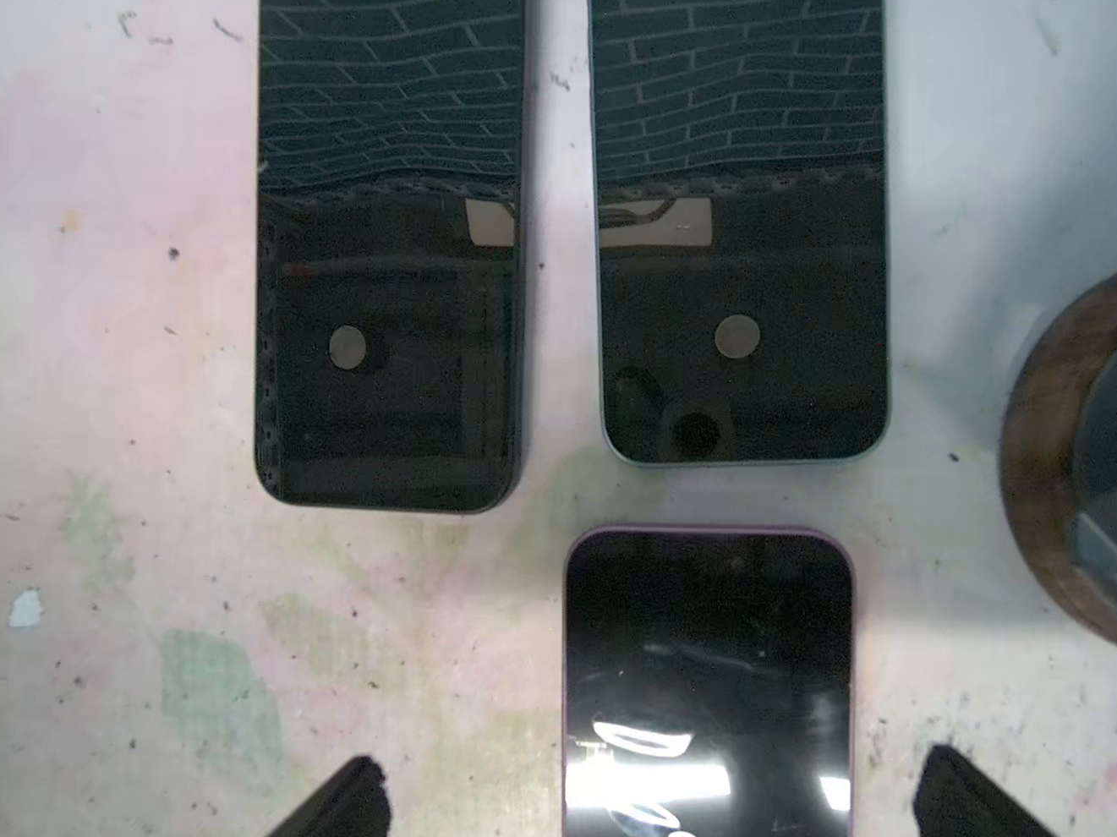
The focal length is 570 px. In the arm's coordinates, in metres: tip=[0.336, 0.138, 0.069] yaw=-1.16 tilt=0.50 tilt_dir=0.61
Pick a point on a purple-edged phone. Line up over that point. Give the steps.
Purple-edged phone: at (710, 619)
Spot straight below the gripper: (657, 675)
Error right in the image ≈ 0.013 m
Error up in the image ≈ 0.013 m
Image right, in the arm's axes = (cos(yaw), sin(yaw)) = (cos(-1.16), sin(-1.16)) = (0.399, -0.917)
Image up, in the arm's axes = (-sin(yaw), cos(yaw)) = (0.917, 0.399)
Move = error right × image right + error up × image up = 0.013 × (0.399, -0.917) + 0.013 × (0.917, 0.399) = (0.017, -0.007) m
New position = tip + move = (0.336, 0.138) + (0.017, -0.007) = (0.353, 0.131) m
Length of the move = √(0.017² + (-0.007)²) = 0.018 m
Lined up before the move (within 0.02 m)? 0.018 < 0.02, so yes
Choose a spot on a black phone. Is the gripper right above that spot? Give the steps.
Black phone: at (395, 20)
Spot straight below the gripper: (657, 675)
Error right in the image ≈ -0.067 m
Error up in the image ≈ 0.157 m
Image right, in the arm's axes = (cos(yaw), sin(yaw)) = (cos(-1.16), sin(-1.16)) = (0.399, -0.917)
Image up, in the arm's axes = (-sin(yaw), cos(yaw)) = (0.917, 0.399)
Move = error right × image right + error up × image up = -0.067 × (0.399, -0.917) + 0.157 × (0.917, 0.399) = (0.117, 0.124) m
New position = tip + move = (0.336, 0.138) + (0.117, 0.124) = (0.453, 0.262) m
Length of the move = √(0.117² + 0.124²) = 0.170 m
Lined up (within 0.02 m)? 0.170 ≥ 0.02, so no
